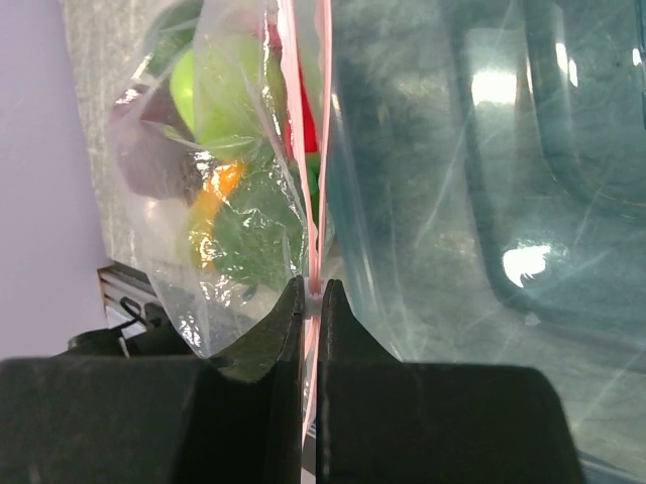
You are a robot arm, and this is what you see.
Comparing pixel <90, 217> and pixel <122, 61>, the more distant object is pixel <90, 217>.
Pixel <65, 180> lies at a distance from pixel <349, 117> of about 0.58m.
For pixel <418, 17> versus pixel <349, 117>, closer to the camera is pixel <418, 17>.
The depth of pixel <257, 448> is 0.06m.
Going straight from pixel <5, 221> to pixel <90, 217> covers 0.12m.
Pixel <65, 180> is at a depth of 0.64m.
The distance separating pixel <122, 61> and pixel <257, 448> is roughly 0.56m.
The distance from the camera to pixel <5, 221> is 0.60m.
